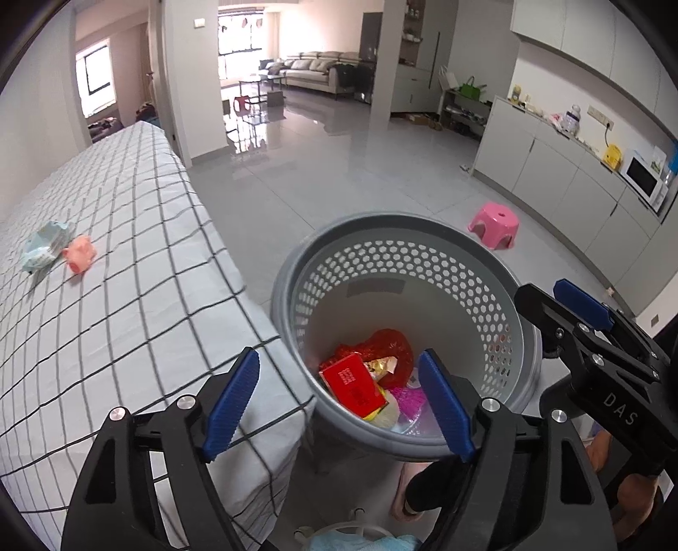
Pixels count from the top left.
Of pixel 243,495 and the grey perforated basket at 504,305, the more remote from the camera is the grey perforated basket at 504,305.
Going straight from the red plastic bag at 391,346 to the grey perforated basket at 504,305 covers 19.3 cm.
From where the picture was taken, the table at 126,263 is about 19.1 cm away.
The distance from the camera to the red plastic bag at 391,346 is 40.0 cm.
